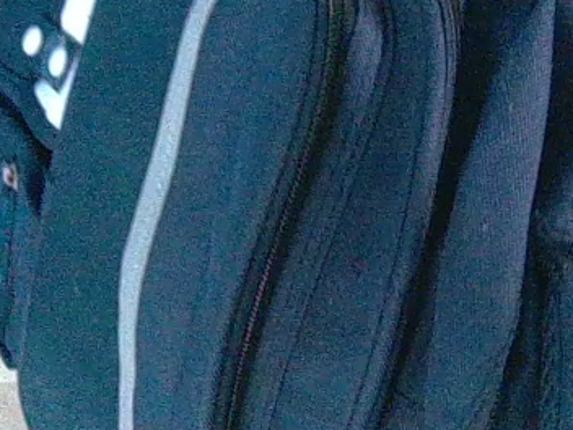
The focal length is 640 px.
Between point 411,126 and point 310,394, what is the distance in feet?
0.26

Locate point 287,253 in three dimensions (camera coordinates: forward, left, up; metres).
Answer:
(0.175, -0.001, -0.011)

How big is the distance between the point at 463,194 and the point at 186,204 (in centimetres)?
8.9

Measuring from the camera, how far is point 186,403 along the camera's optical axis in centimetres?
19.5

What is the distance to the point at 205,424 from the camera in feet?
0.61

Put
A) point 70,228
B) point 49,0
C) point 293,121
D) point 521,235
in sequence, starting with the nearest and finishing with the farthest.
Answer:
point 521,235 < point 293,121 < point 70,228 < point 49,0

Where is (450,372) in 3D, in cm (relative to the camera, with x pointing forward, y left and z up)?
(14.7, -3.9, -3.7)

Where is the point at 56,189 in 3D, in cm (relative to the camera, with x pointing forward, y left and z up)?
(28.6, 9.6, 1.0)

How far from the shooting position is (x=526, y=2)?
0.15 meters

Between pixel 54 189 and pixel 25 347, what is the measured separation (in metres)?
0.08

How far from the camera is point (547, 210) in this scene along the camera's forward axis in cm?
13.9

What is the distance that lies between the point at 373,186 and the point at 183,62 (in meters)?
0.08

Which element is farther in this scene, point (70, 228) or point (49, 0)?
point (49, 0)

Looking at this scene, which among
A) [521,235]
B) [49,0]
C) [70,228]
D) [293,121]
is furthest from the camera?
[49,0]

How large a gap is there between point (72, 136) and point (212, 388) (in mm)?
141

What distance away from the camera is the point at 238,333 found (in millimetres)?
178

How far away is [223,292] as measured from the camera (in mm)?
174

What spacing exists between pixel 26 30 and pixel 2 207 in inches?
3.76

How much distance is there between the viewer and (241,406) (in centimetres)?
19.2

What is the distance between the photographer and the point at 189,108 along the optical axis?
0.20 m

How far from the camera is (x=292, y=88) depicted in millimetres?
162

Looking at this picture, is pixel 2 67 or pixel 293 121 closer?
pixel 293 121
